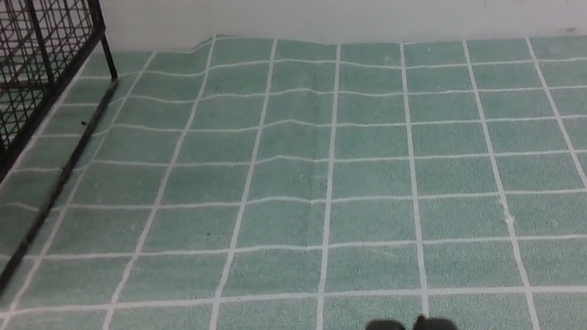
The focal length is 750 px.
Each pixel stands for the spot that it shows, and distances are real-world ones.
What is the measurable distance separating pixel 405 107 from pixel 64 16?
25.1 cm

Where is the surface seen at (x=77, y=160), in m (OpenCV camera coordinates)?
(-0.129, -0.003, 0.473)

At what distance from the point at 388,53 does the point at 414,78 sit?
0.045 meters

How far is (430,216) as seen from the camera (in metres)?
0.394

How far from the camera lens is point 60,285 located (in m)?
0.374

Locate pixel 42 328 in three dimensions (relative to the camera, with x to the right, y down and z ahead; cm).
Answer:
(-11.0, 7.3, 34.9)

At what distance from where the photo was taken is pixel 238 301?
351 millimetres

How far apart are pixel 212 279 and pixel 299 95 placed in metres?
0.191

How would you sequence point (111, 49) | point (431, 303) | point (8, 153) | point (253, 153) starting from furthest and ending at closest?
point (111, 49) → point (253, 153) → point (8, 153) → point (431, 303)

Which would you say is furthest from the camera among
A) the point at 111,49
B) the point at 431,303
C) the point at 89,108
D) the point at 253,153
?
the point at 111,49

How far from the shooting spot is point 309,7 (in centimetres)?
57.8

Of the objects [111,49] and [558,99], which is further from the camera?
[111,49]

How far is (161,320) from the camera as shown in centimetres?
34.6

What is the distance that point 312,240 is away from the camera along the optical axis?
38.5 cm

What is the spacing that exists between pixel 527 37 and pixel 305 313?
334mm

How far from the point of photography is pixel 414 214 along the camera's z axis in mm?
396

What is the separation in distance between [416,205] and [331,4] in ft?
0.746

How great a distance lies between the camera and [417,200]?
407mm

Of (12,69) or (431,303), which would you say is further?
(12,69)

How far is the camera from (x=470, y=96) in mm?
501

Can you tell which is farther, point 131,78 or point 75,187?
point 131,78

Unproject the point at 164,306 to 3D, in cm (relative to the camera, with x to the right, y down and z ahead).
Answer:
(-5.9, 6.5, 35.3)

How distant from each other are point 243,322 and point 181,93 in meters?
0.238
